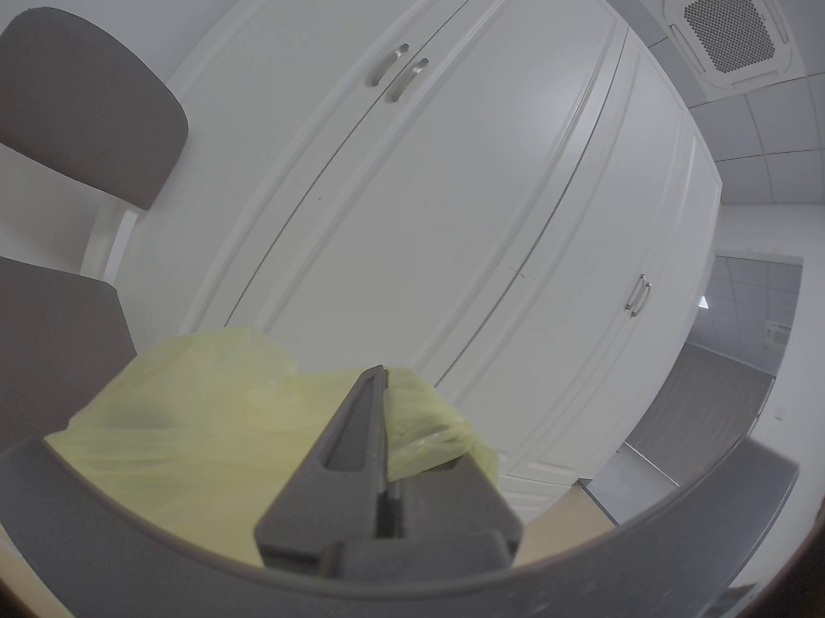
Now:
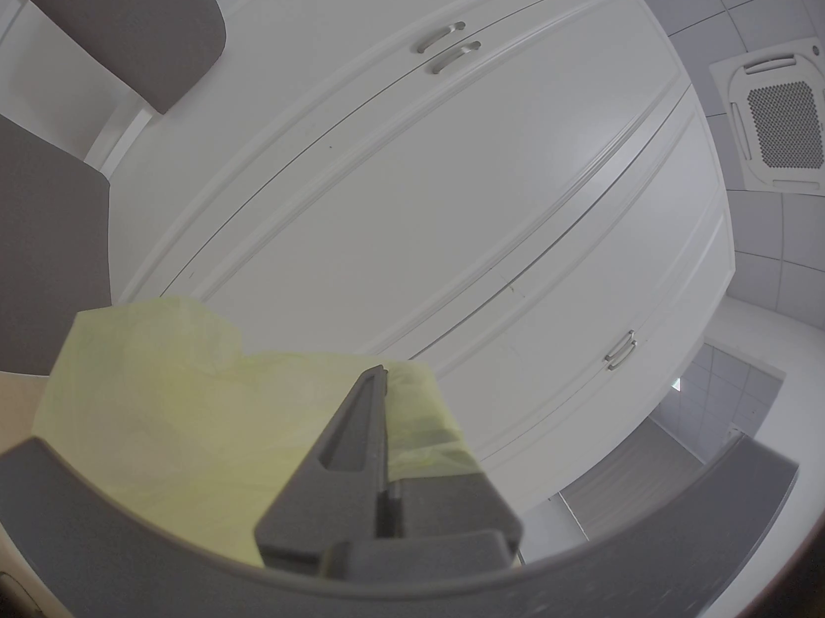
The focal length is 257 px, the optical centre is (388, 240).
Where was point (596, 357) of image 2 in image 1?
[618, 308]
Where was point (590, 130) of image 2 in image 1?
[550, 106]
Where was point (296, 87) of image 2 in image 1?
[271, 150]
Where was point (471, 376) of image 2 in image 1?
[510, 363]
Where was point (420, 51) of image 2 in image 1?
[375, 83]
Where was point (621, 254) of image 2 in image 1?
[611, 209]
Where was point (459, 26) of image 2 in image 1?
[404, 48]
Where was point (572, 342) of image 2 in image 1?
[592, 303]
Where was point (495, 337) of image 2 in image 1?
[521, 322]
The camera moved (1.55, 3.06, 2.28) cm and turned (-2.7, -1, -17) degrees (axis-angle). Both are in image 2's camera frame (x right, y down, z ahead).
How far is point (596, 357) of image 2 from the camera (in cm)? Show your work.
Same point in image 1: (618, 308)
Lens distortion: too large to triangulate
Depth by eye: about 48.2 cm
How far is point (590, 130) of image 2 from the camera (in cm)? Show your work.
Same point in image 1: (550, 106)
Lens distortion: too large to triangulate
Depth by eye: about 40.4 cm
